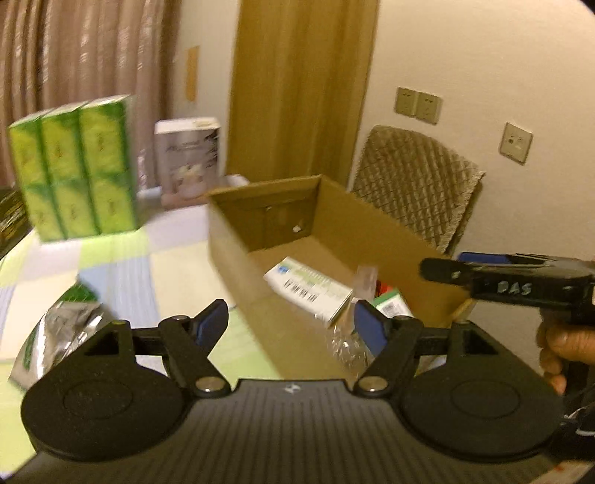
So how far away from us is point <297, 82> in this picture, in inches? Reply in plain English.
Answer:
Along the camera's viewing axis, point <297, 82> is 28.1 inches out.
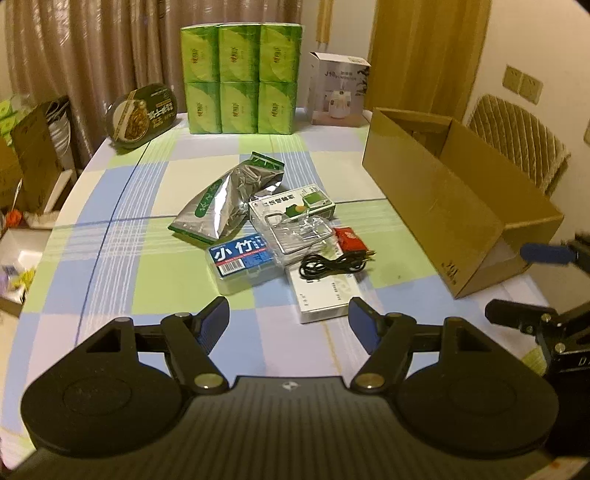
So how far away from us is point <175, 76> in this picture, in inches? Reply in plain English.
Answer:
Along the camera's viewing axis, point <175, 76> is 46.2 inches out.
